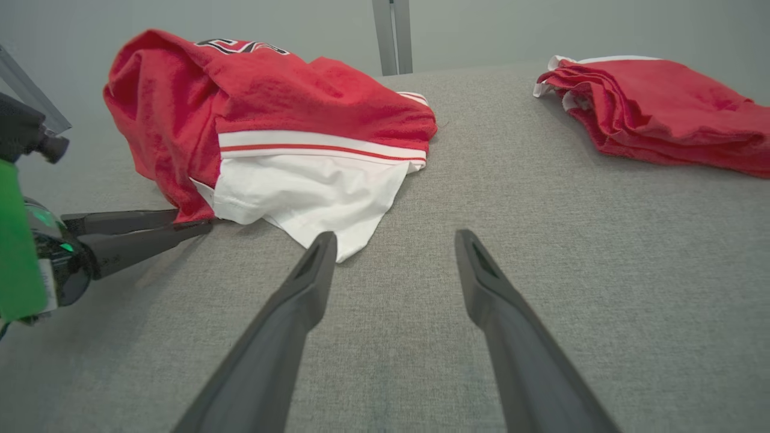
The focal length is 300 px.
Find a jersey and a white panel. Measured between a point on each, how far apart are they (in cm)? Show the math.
Jersey: at (271, 102), depth ≈ 21.3 cm
White panel: at (307, 192), depth ≈ 22.9 cm
Difference across the image ≈ 6.8 cm
Depth difference = 22.9 - 21.3 = 1.6 cm
Distance = √(difference across the image² + depth difference²) = √(6.8² + 1.6²) = 7.0 cm
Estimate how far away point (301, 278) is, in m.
0.083
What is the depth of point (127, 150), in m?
0.360
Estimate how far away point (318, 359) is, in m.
0.171
